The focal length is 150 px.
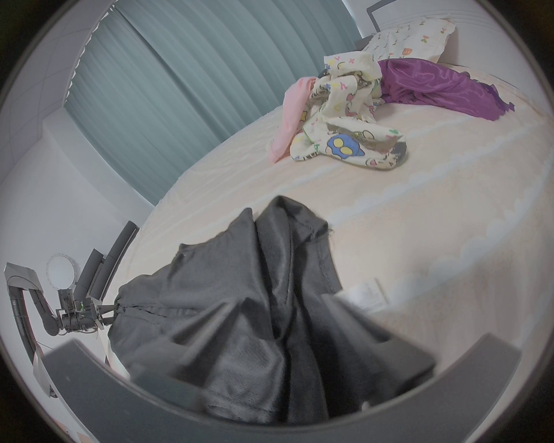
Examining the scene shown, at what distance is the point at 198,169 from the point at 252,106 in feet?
2.787

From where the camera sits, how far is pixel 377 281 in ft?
0.272

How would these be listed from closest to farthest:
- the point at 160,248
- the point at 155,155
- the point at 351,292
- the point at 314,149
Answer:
the point at 351,292, the point at 314,149, the point at 160,248, the point at 155,155

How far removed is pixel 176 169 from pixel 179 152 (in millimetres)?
268

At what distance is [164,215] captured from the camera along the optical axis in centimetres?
57.1

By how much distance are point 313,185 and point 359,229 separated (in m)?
0.081

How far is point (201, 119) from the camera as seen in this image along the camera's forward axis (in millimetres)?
1233

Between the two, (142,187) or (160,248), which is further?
(142,187)

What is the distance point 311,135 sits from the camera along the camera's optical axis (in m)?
0.201

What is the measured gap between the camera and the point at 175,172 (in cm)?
168.3

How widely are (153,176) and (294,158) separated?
2375mm

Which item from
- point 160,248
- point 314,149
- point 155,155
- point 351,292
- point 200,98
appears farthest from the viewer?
point 155,155

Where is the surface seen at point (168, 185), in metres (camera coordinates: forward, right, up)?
(1.840, -1.571, 0.520)

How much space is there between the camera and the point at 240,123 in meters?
1.287

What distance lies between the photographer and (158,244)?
37.1cm

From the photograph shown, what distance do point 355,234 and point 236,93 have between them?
5.178ft

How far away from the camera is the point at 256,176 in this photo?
0.269 metres

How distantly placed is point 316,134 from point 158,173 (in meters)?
2.304

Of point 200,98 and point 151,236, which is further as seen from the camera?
point 200,98

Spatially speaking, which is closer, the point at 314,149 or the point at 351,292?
the point at 351,292

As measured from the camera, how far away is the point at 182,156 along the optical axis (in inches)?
60.38

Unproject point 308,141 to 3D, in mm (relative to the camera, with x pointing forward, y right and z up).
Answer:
(212, 49, 123)

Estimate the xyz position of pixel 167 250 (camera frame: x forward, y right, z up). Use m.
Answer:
(0.299, -0.256, -0.068)
